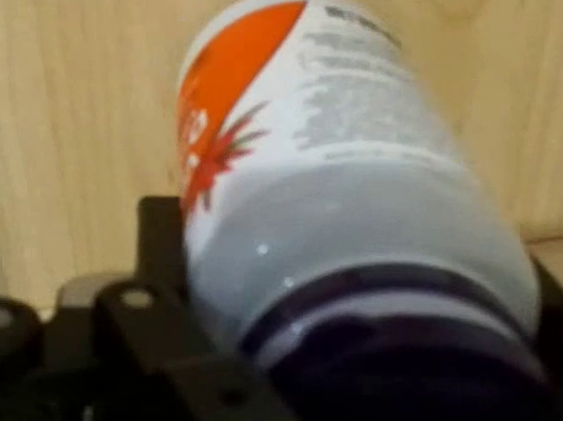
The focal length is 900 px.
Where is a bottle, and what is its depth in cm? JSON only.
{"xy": [325, 123], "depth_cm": 14.4}
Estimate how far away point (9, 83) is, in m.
0.199
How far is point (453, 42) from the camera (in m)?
0.203
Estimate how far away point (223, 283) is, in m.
0.129
